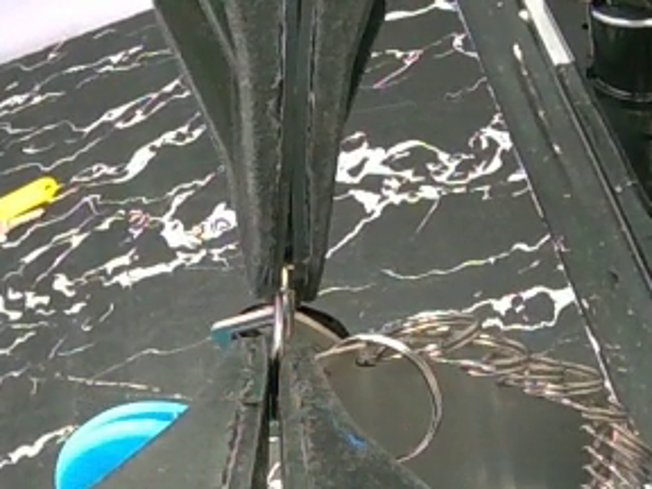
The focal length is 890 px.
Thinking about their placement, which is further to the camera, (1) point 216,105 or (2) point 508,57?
(2) point 508,57

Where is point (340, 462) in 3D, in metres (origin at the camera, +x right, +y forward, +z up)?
(0.001, 0.091, -0.023)

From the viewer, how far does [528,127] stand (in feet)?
1.720

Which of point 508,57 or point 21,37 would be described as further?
point 21,37

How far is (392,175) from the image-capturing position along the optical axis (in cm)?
52.4

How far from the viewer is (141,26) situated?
2.320 feet

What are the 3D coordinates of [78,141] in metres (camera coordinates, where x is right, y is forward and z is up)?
(-0.179, 0.635, 0.074)

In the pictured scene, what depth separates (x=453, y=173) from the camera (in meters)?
0.510

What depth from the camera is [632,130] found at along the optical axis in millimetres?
483

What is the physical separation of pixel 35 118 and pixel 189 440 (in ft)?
2.040

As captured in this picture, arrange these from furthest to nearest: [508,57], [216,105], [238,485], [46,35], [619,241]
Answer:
[46,35] > [508,57] > [619,241] > [216,105] > [238,485]

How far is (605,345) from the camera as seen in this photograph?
42.3 centimetres

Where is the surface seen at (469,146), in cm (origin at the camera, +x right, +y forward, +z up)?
(8.3, 52.1, 5.7)

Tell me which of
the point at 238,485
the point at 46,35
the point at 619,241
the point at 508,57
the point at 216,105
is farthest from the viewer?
the point at 46,35

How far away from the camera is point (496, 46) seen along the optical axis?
1.886 ft

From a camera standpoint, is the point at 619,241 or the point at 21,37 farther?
the point at 21,37

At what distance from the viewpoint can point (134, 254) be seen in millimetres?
546

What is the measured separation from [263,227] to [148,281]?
0.389 meters

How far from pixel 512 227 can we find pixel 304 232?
33.8cm

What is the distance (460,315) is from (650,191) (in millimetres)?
117

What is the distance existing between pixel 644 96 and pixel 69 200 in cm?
36.7

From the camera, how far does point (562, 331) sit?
1.403 ft

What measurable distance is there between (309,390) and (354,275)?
36.9 cm
